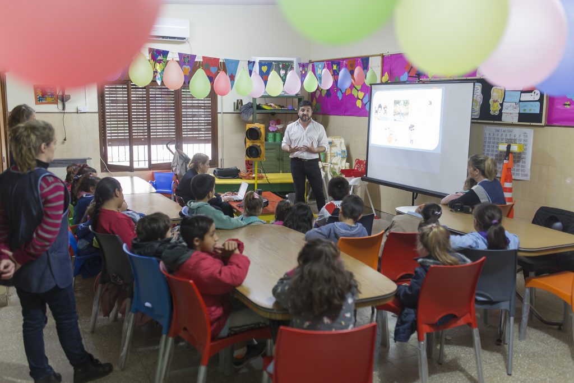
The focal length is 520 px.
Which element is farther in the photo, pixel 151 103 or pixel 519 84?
pixel 151 103

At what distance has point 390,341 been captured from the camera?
337 cm

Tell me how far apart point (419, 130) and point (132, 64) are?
121 inches

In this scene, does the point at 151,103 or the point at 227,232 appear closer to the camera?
the point at 227,232

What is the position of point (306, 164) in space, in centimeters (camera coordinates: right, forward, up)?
(24, 630, 33)

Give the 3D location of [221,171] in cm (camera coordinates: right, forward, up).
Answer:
(-96, 763, 30)

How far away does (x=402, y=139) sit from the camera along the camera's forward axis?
19.6 ft

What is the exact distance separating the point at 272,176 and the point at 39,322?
5457 mm

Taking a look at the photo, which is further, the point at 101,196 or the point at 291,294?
the point at 101,196

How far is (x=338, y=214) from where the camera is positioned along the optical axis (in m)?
3.57

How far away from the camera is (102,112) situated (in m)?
7.79

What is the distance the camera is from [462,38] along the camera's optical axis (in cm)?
176

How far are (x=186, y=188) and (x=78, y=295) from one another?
129cm

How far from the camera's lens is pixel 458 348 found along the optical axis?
3273 mm

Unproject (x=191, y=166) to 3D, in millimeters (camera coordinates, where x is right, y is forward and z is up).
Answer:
(-888, 4863, 236)

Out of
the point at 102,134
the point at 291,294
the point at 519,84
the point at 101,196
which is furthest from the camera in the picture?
the point at 102,134

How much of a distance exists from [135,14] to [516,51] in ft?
5.44

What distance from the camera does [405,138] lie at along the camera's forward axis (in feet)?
19.5

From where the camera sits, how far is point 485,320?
11.9ft

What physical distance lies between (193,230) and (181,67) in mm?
5038

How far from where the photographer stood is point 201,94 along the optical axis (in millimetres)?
5398

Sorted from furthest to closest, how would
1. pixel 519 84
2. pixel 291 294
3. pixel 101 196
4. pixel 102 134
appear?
pixel 102 134, pixel 101 196, pixel 519 84, pixel 291 294

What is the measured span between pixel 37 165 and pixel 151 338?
1.44 m
